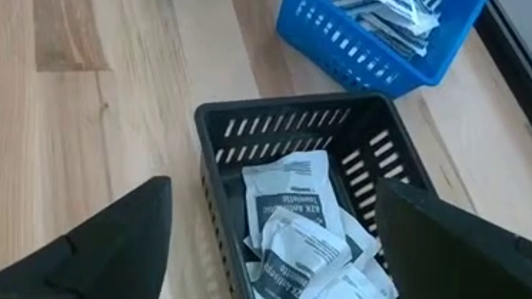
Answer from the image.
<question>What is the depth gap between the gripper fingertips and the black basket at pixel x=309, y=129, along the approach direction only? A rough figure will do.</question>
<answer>About 137 mm.</answer>
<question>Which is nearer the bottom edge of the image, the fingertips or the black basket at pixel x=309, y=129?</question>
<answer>The fingertips.</answer>
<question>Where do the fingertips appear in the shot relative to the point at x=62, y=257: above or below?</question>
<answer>Above.</answer>
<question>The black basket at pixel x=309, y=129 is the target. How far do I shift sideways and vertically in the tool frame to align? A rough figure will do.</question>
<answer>Right 32 mm, down 39 mm.</answer>
